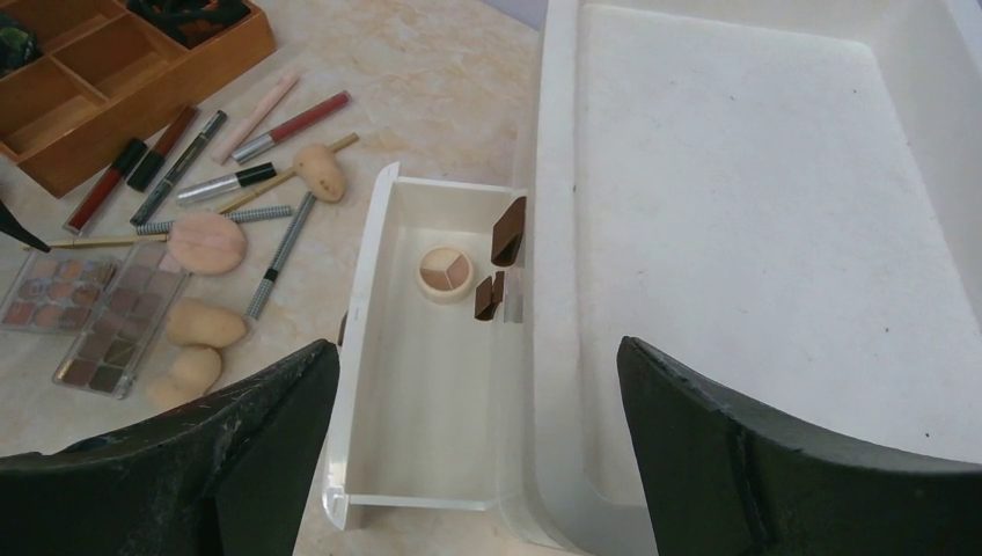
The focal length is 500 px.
Suppose the robot spins its wrist half a turn around the camera's viewing axis. Would the eyeshadow palette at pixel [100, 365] then appear right or left of the brown clip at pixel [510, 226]?
Answer:
Right
If the brown clip got shoved away from the eyeshadow palette, would it move to the right from the camera's view?
Answer:
Yes
If a cord tied at the lens exactly reached the eyeshadow palette, would it be too short for the brown clip?
Answer:
No
